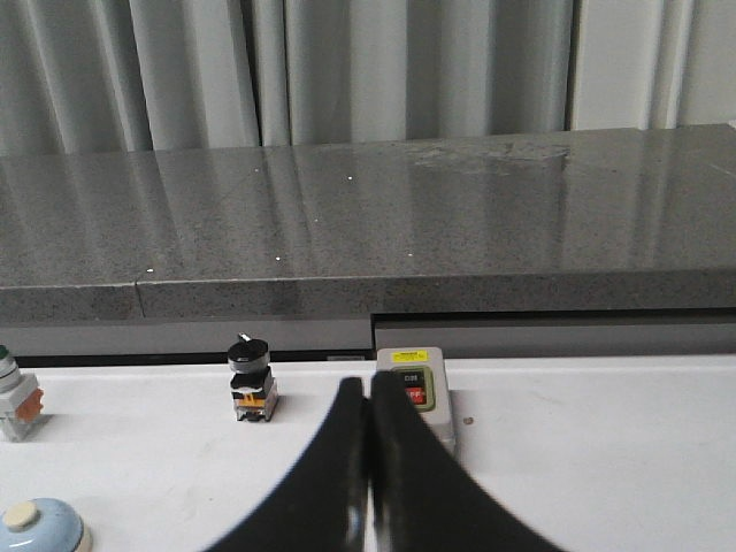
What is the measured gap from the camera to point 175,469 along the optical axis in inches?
17.11

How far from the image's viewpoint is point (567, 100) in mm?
1053

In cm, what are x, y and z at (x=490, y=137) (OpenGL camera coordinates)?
(21.3, 22.8, -101.8)

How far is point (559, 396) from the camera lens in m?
0.477

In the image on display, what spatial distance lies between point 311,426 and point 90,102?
0.926m

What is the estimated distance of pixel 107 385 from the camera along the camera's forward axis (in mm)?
552

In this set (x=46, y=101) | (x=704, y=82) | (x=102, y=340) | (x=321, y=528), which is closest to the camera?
(x=321, y=528)

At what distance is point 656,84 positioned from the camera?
0.982 m

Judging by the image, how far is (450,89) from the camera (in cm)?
109.9

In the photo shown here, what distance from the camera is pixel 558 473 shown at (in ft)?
1.307

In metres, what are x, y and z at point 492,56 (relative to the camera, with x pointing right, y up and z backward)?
(0.221, 0.380, -1.039)

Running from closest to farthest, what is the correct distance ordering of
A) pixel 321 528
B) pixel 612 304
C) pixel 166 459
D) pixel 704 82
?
1. pixel 321 528
2. pixel 166 459
3. pixel 612 304
4. pixel 704 82

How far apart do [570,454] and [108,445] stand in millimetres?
367

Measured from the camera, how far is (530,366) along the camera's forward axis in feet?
1.700

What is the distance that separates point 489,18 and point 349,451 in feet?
3.471

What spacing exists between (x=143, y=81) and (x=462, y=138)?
604 mm

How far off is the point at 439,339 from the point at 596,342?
14.1 centimetres

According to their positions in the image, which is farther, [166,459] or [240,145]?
[240,145]

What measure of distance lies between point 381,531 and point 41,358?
62.9cm

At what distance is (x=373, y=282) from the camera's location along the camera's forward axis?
1.657 ft

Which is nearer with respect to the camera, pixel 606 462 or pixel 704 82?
pixel 606 462

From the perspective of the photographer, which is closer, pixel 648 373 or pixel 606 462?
pixel 606 462

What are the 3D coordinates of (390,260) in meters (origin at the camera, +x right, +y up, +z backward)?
(0.017, 0.003, -0.534)
